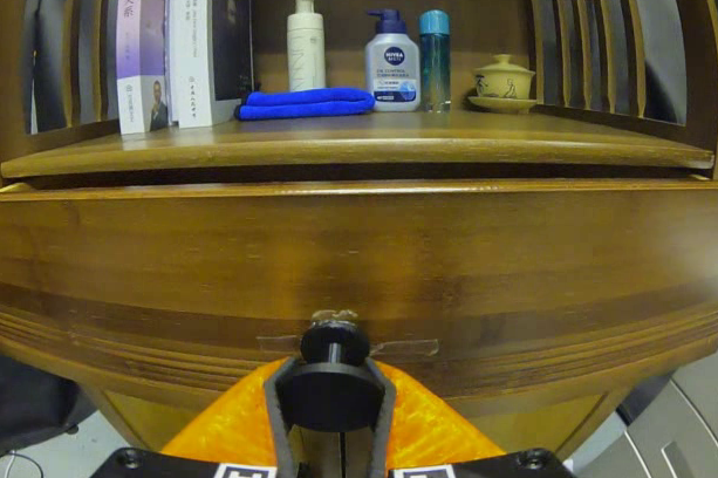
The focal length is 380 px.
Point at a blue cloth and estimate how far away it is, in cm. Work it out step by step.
Pixel: (305, 104)
Edge pixels: (241, 107), (374, 99)
Size in the image = sqrt((374 - 241)**2 + (107 - 99)**2) = 133 px
True size ~ 13.0 cm
Distance = focal length * true size / size in the image = 380 * 13.0 / 133 = 37.1 cm
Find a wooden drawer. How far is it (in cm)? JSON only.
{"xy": [354, 274], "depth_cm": 14.0}
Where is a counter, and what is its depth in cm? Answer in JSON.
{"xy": [354, 142], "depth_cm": 19.4}
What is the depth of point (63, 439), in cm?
61.2
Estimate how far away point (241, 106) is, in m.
0.359
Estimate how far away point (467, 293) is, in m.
0.141
